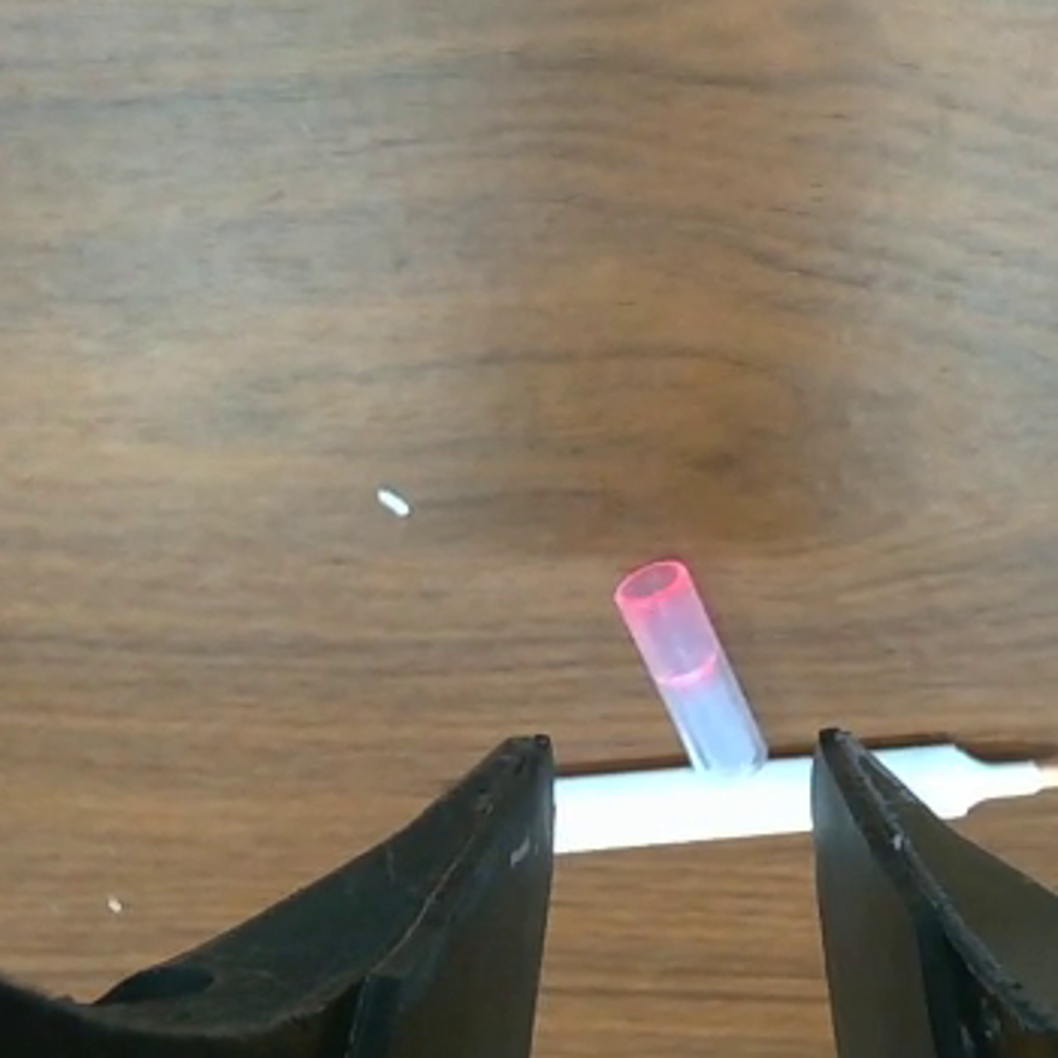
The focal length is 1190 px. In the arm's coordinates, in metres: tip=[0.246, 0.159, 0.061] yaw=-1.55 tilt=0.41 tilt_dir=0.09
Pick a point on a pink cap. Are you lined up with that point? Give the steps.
Pink cap: at (660, 609)
Spot straight below the gripper: (689, 601)
Offset right in the image ≈ -0.005 m
Offset up in the image ≈ -0.001 m
Image right, in the arm's axes = (cos(yaw), sin(yaw)) = (cos(-1.55), sin(-1.55)) = (0.021, -1.000)
Image up, in the arm's axes = (-sin(yaw), cos(yaw)) = (1.000, 0.021)
Move = offset right * image right + offset up * image up = -0.005 * (0.021, -1.000) + (-0.001) * (1.000, 0.021) = (-0.001, 0.005) m
Target = tip + move = (0.246, 0.159) + (-0.001, 0.005) = (0.245, 0.164) m
Distance to move = sqrt((-0.001)^2 + 0.005^2) = 0.005 m
Lined up (within 0.02 m)? 0.005 < 0.02, so yes
